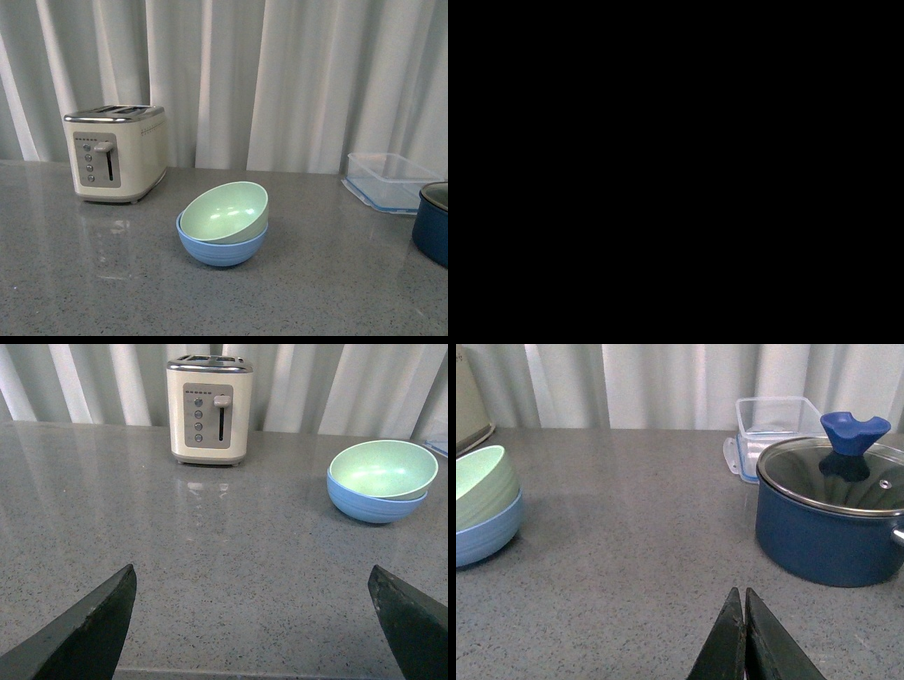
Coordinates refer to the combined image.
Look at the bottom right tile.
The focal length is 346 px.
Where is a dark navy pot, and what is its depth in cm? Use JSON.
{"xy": [838, 518], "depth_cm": 27.8}
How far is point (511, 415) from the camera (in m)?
0.729
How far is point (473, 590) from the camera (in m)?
0.322
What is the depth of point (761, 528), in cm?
36.2
